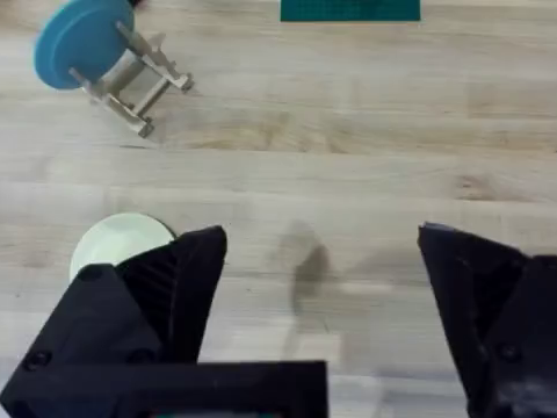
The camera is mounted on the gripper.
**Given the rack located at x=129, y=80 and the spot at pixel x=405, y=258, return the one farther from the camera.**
the rack located at x=129, y=80

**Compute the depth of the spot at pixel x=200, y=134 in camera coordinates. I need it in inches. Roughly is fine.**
19 inches

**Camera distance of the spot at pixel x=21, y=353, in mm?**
458 millimeters

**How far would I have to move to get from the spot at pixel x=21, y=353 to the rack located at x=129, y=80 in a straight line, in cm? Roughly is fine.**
31 centimeters

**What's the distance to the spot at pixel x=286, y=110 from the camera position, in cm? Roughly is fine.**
47 centimeters

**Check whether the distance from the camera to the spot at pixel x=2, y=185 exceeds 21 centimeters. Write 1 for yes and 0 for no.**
1

